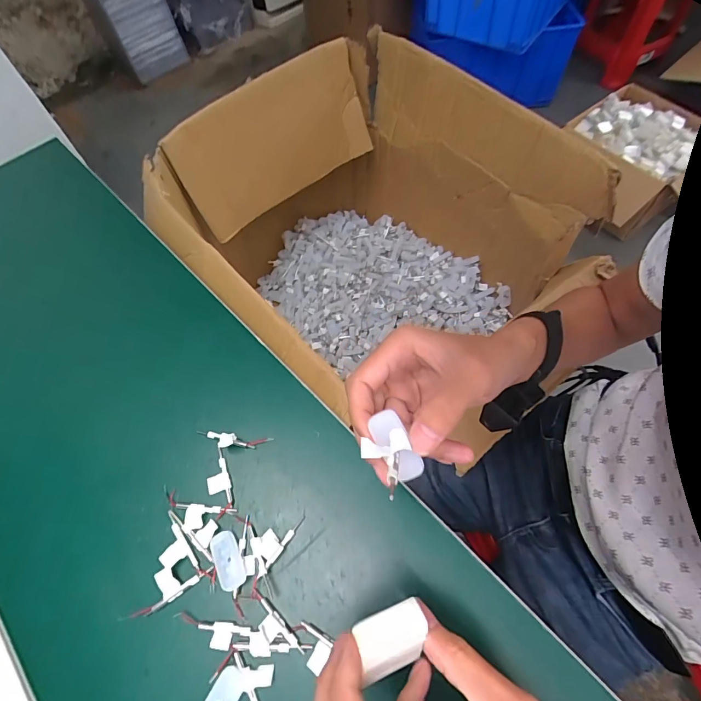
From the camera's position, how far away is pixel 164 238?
0.53 m

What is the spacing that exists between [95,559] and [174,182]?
0.51m

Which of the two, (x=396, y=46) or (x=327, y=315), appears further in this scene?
(x=327, y=315)

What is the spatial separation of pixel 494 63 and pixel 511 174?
1.00m

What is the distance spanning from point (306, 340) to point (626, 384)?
0.57 m

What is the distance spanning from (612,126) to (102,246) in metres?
1.37

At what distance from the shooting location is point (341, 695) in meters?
0.17

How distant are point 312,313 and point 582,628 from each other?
66.5 cm

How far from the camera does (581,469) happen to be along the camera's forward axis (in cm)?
45.4

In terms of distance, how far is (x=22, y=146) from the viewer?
1.04 metres

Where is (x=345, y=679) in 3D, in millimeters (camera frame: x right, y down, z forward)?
(-2, 148, 175)

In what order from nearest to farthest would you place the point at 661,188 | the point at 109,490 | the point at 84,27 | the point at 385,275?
the point at 109,490
the point at 385,275
the point at 661,188
the point at 84,27

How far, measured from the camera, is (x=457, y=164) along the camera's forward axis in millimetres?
648

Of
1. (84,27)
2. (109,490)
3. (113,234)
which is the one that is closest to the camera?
(109,490)

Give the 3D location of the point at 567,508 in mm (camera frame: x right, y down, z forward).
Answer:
(263, 192, 475)

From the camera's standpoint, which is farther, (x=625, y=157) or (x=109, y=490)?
(x=625, y=157)

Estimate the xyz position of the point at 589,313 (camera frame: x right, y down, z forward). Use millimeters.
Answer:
(237, -37, 388)

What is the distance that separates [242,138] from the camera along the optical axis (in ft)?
2.05

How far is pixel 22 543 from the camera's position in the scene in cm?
33.2

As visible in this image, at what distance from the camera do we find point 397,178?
80.9 centimetres

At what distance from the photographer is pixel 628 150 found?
1129 millimetres

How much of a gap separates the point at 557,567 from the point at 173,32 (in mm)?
2221

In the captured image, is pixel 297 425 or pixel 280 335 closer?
pixel 297 425
